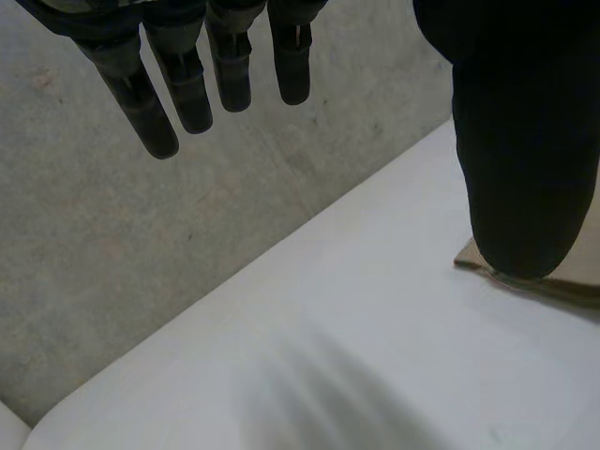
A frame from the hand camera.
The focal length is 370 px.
Input: I want to know how far the spot at [438, 125] is from the camera. Tell me briefly.
Output: That's 80 cm.
Input: Camera distance of the spot at [296, 226]? Tell me briefly.
Output: Close to 70 cm.
Input: Can you tell how far the spot at [382, 187] is from the camera? Tell me briefly.
Output: About 64 cm from the camera.
Input: More than 100 cm between the camera and the spot at [123, 286]? (Y/N)
Output: N
Input: Estimate the true distance between the spot at [280, 256] and the spot at [296, 226]. Tell me briefly.
Output: Close to 11 cm.
Input: Estimate the camera's range to the spot at [272, 299]. Tell me briefly.
Output: About 48 cm from the camera.
Input: From the camera, how far is the spot at [163, 190]? Tell me briefly.
Output: Roughly 61 cm.
Input: does the camera sit more than 40 cm from the spot at [280, 256]
(Y/N)
Output: Y
